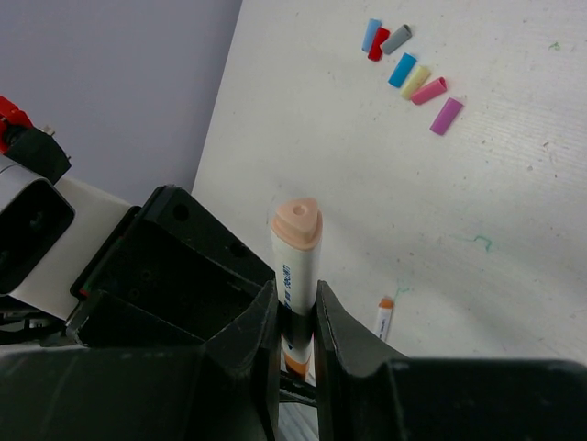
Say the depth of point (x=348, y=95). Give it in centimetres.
40.1 cm
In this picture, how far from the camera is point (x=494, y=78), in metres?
0.282 m
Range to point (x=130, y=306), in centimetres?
14.7 cm
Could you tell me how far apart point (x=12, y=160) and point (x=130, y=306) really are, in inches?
2.6 in
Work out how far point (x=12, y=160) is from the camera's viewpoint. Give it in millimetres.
120 mm
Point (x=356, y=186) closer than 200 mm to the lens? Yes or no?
No
